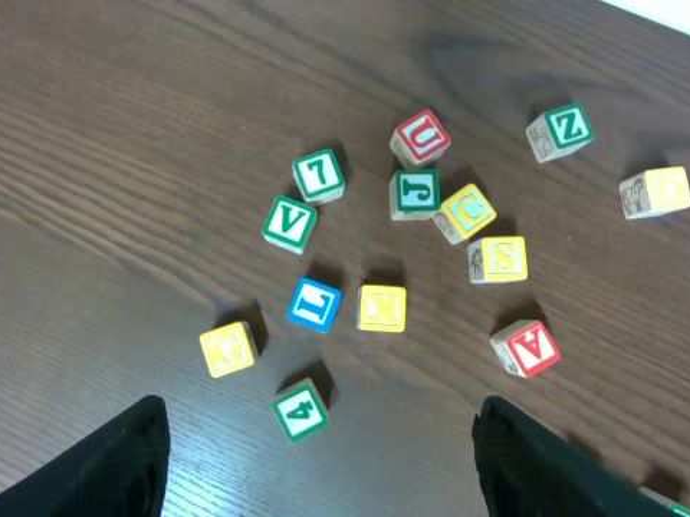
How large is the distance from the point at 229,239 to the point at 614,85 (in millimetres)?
327

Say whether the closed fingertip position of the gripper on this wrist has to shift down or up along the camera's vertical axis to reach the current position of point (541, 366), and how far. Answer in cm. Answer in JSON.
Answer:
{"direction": "down", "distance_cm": 3.9}

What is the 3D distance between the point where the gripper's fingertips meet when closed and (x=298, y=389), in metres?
0.221

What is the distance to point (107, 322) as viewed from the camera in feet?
1.090

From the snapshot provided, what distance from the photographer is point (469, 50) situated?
37.7 centimetres

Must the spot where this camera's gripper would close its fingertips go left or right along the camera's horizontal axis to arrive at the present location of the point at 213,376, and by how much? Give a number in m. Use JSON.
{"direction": "left", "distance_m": 0.089}

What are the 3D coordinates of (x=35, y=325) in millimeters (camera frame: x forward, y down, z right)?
(328, 49, -228)

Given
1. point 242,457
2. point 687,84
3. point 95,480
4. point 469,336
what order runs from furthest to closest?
point 687,84 > point 469,336 > point 242,457 > point 95,480

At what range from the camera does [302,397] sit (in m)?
0.307

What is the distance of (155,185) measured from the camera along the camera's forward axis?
13.66 inches

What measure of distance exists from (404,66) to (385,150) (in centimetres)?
7.1

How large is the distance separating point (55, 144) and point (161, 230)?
4.29 inches

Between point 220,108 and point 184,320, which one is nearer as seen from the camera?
point 184,320

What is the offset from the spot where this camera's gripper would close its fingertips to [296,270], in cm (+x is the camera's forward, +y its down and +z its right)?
(25.2, -2.5, -3.0)

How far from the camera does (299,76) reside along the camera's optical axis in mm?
365

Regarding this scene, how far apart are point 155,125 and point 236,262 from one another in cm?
12.5

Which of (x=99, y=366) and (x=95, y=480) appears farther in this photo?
(x=99, y=366)

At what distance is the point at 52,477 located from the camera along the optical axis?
0.060 metres

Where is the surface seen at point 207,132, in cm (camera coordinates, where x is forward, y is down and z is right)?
(35.5, -9.7, -10.6)

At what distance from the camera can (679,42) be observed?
1.278 feet

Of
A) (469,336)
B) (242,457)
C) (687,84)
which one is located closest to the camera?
(242,457)

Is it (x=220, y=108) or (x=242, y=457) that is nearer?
(x=242, y=457)

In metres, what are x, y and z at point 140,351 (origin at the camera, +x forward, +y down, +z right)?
(0.332, 0.068, -0.150)

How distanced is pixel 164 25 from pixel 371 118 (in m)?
0.182

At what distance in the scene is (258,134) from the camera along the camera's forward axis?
357 mm

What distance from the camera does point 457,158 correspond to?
14.40 inches

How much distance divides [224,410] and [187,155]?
0.631 ft
